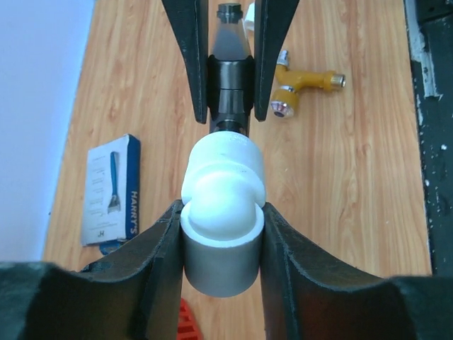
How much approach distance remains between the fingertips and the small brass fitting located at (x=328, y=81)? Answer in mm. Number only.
270
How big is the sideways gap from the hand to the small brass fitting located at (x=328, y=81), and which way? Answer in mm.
right by 136
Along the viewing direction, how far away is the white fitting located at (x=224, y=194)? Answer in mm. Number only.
113
